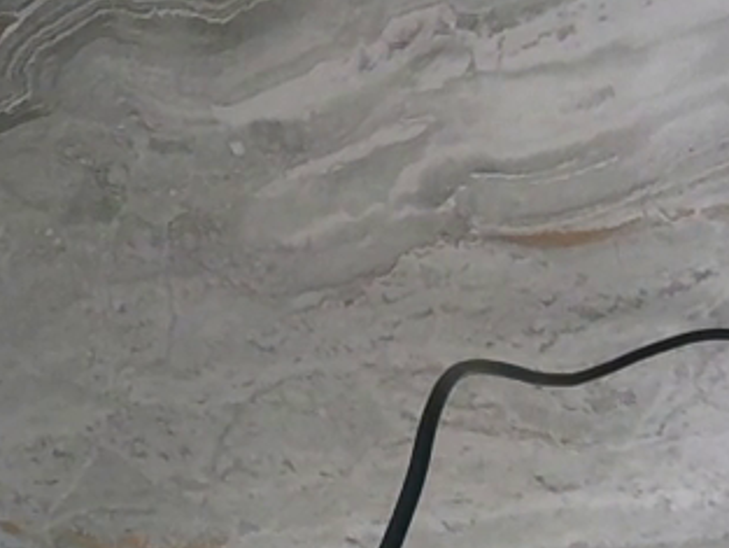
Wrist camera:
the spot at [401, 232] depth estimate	16.2 cm
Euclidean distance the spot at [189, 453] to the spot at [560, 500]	6.8 cm
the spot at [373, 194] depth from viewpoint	16.3 cm
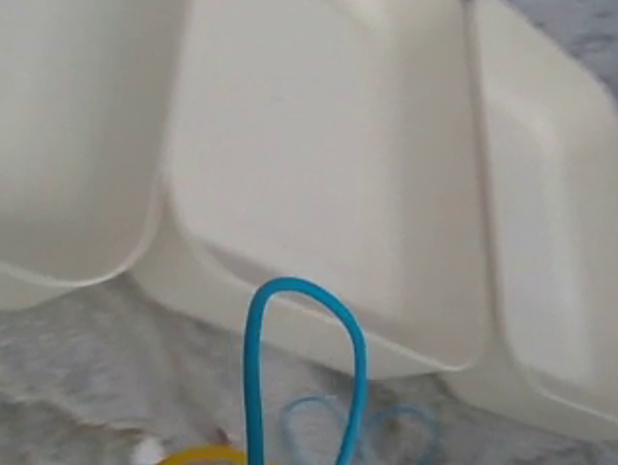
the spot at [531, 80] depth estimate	77.7 cm
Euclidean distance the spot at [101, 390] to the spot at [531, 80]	56.2 cm
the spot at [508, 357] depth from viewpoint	51.7 cm
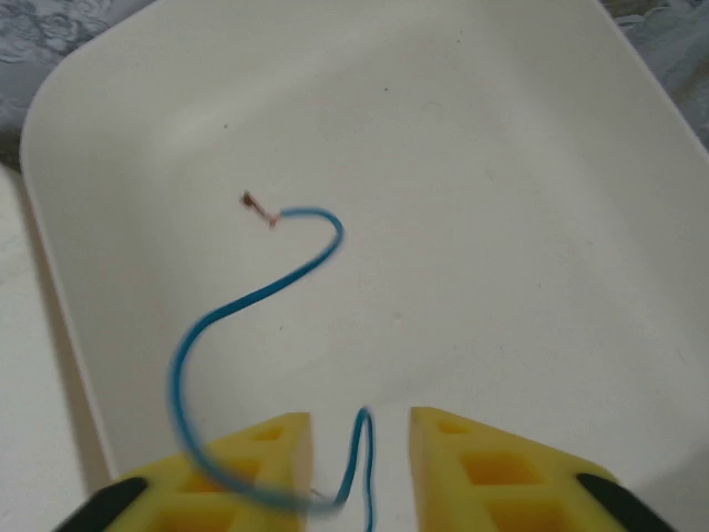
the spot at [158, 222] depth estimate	25.8 cm
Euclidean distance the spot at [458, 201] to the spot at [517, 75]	7.3 cm
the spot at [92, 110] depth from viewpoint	22.1 cm
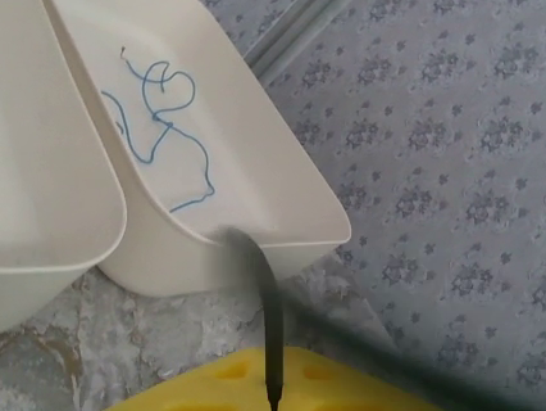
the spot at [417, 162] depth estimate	63.6 cm
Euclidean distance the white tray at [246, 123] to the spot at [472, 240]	29.8 cm
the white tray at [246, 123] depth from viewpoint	54.4 cm
